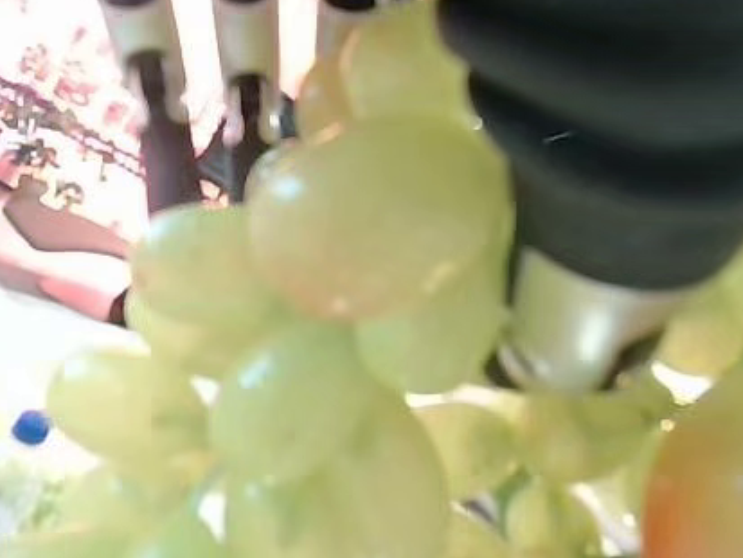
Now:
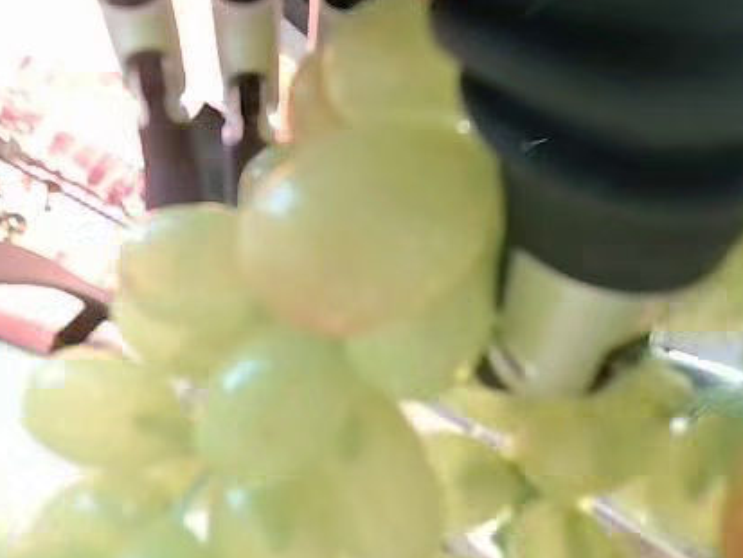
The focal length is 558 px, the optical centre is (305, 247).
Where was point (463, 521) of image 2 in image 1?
hidden
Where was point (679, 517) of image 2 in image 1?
out of view
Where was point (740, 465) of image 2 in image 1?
out of view
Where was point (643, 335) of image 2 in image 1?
on the gripper
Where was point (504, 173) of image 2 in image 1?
on the gripper
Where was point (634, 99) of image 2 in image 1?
on the gripper
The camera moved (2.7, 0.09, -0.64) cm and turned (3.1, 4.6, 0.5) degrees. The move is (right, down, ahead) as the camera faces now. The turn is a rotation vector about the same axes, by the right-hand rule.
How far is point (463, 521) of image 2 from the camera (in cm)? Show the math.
Same point in image 1: hidden, so can't triangulate
Depth by eye ≈ 9.7 cm
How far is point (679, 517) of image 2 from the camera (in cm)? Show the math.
Same point in image 1: out of view, so can't triangulate
Depth by eye ≈ 8.1 cm
